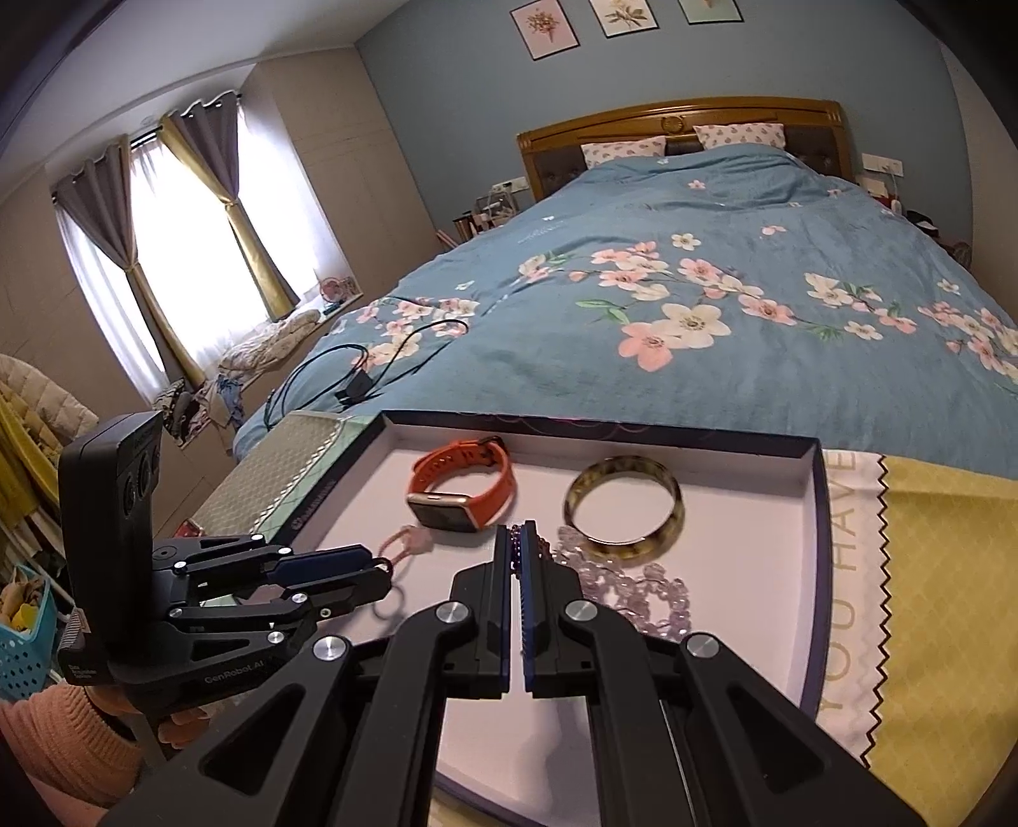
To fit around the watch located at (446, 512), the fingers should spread 6.3 cm.
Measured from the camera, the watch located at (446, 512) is 21.0 cm away.
